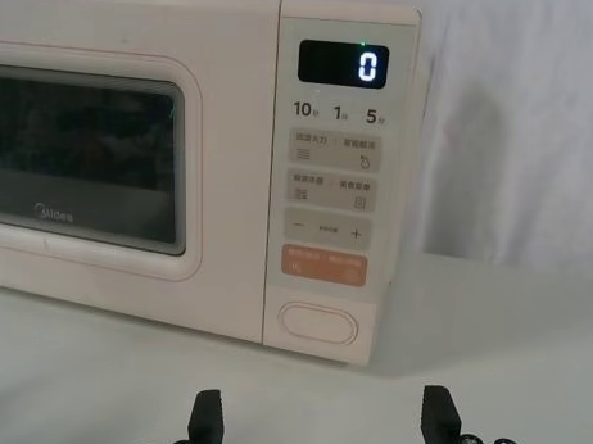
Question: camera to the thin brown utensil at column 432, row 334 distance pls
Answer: I don't see the thin brown utensil anywhere in the frame.

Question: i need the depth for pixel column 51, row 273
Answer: 41.1 centimeters

